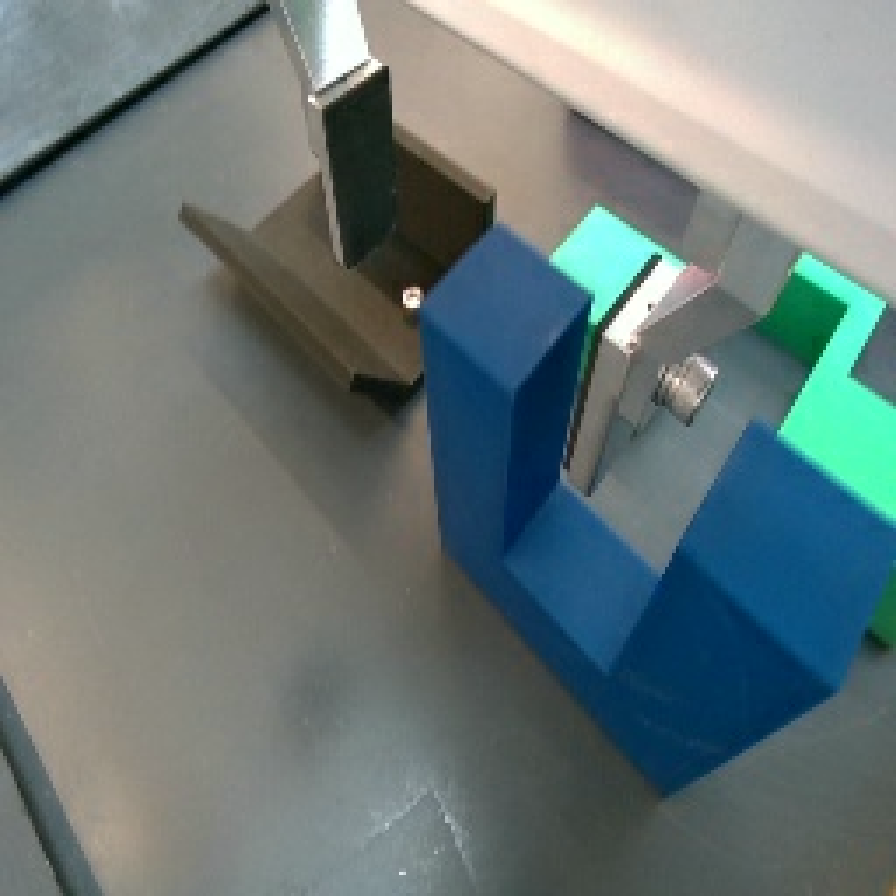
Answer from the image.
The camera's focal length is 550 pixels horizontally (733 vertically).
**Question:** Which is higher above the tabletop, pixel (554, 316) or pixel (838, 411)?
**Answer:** Pixel (554, 316)

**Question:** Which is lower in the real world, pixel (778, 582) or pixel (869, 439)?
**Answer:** Pixel (869, 439)

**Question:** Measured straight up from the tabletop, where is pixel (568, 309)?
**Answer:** 10cm

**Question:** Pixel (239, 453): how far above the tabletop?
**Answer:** 0cm

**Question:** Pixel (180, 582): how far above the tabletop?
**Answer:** 0cm

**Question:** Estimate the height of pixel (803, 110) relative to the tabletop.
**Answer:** 16cm

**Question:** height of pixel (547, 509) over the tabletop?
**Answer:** 4cm

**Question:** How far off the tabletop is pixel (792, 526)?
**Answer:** 10cm

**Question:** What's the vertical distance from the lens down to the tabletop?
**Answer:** 20cm

